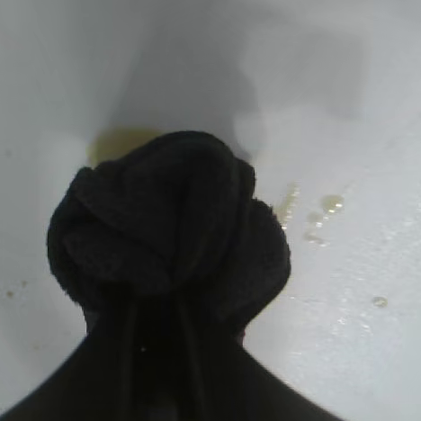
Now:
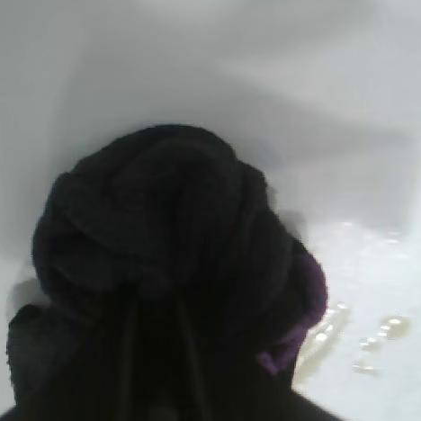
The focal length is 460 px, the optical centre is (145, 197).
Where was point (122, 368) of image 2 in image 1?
on the gripper
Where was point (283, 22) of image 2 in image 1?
out of view
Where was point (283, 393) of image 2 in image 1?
on the gripper
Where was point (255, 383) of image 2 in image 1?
on the gripper
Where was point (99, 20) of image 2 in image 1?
out of view
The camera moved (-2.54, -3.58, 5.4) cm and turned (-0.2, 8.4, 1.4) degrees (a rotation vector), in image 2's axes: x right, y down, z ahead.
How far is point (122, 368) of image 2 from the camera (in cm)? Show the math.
Same point in image 1: it moves with the camera, so can't triangulate
Estimated depth ≈ 7.9 cm
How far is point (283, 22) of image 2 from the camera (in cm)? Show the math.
Same point in image 1: out of view, so can't triangulate
Estimated depth ≈ 10.8 cm
